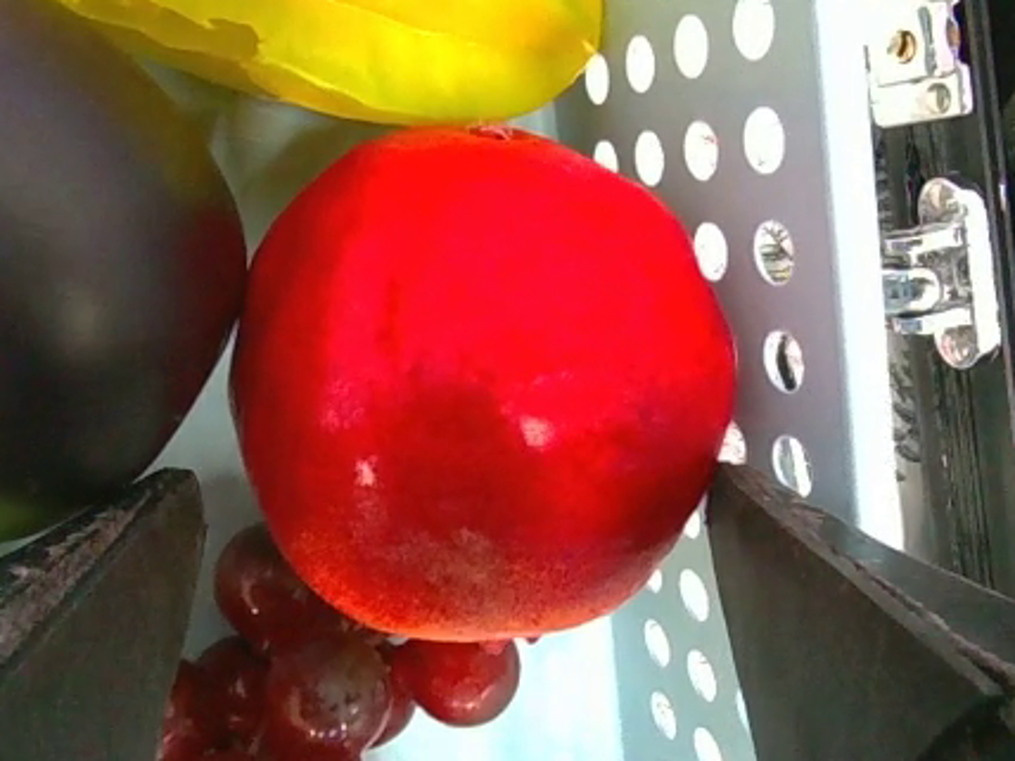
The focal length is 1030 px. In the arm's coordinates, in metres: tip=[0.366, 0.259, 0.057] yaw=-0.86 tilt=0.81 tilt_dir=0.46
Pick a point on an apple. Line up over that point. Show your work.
Apple: pixel (477, 378)
Going straight down, the gripper lands at: (452, 490)
Offset right in the picture ≈ -0.004 m
Offset up in the picture ≈ 0.019 m
Picture right, in the arm's axes = (cos(yaw), sin(yaw)) = (cos(-0.86), sin(-0.86)) = (0.652, -0.758)
Picture up, in the arm's axes = (-sin(yaw), cos(yaw)) = (0.758, 0.652)
Move = offset right · picture right + offset up · picture up = -0.004 · (0.652, -0.758) + 0.019 · (0.758, 0.652) = (0.012, 0.015) m
Goal = tip + move = (0.366, 0.259) + (0.012, 0.015) = (0.378, 0.274) m
Length of the move = √(0.012² + 0.015²) = 0.019 m
Lined up already (within 0.02 m)? 0.019 < 0.02, so yes
